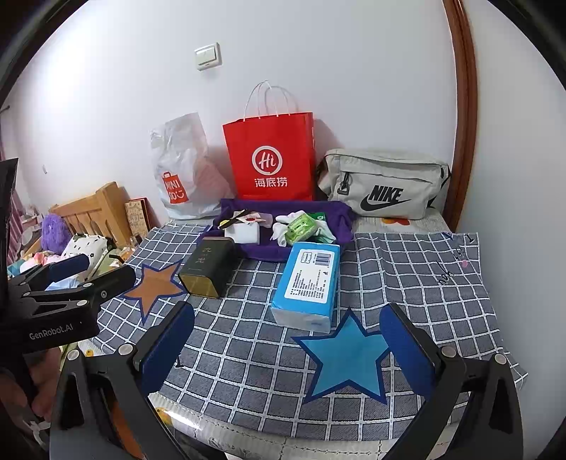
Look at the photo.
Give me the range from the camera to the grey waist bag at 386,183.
51.2 centimeters
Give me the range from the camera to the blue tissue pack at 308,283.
33.7 centimeters
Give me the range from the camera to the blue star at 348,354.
28.3 centimeters
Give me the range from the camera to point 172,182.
55.3 centimeters
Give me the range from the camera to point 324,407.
22.2 centimeters
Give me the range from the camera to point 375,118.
53.7 centimeters
